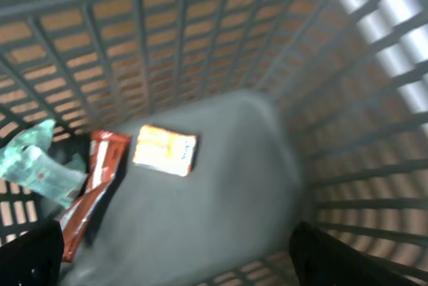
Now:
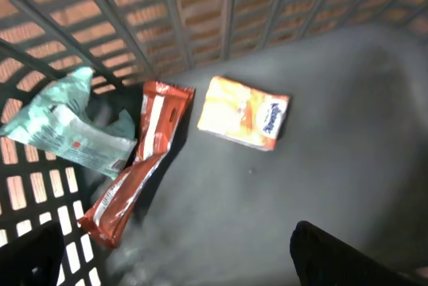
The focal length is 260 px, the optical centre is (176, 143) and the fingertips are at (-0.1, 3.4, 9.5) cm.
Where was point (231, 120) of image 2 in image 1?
[158, 154]
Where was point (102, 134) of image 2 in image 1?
[61, 167]
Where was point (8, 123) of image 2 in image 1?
out of view
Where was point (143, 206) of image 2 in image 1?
[93, 229]
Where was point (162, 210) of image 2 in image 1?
[110, 231]
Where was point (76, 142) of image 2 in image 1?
[41, 174]
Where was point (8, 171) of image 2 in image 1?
out of view
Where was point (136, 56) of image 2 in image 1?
[86, 112]
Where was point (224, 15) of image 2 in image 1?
[145, 85]
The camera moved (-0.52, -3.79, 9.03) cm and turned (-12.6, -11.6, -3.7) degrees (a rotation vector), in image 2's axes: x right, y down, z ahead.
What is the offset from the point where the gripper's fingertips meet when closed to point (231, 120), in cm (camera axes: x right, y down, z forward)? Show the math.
In image 1: (158, 154)
Lens distortion: small
Corrected for the turn = (158, 154) rotated by (12.6, 11.6, 3.7) degrees = (212, 97)
Disparity in y = 97 - 120 = -23 px
Pixels from centre = 97 - 143 = -46 px
Depth = (focal length · move down - pixels from centre · move ahead) / disparity = (260 · (-3.79) - (-46) · 9.03) / (-23) = (-985.4 - (-415.38)) / (-23) = -570.02 / (-23) = 24.8 cm
Right of the camera = (x - centre x) · depth / focal length = (231 - 176) · 24.8 / 260 = 5.2 cm
Down from the camera = (y - centre y) · depth / focal length = (120 - 143) · 24.8 / 260 = -2.2 cm
From the fingertips = (right, down, depth) - fingertips = (5.2, -2.2, 24.8) - (-0.1, 3.4, 9.5) = (5.3, -5.6, 15.3) cm
Between the fingers? no
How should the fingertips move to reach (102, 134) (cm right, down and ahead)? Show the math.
In image 1: (61, 167)
Lens distortion: small
Corrected for the turn = (61, 167) rotated by (12.6, 11.6, 3.7) degrees = (120, 104)
Disparity in y = 104 - 134 = -30 px
Pixels from centre = 104 - 143 = -39 px
Depth = (focal length · move down - pixels from centre · move ahead) / disparity = (260 · (-3.79) - (-39) · 9.03) / (-30) = (-985.4 - (-352.17)) / (-30) = -633.23 / (-30) = 21.1 cm
Right of the camera = (x - centre x) · depth / focal length = (102 - 176) · 21.1 / 260 = -6.0 cm
Down from the camera = (y - centre y) · depth / focal length = (134 - 143) · 21.1 / 260 = -0.7 cm
From the fingertips = (right, down, depth) - fingertips = (-6.0, -0.7, 21.1) - (-0.1, 3.4, 9.5) = (-5.9, -4.1, 11.6) cm
Between the fingers? no
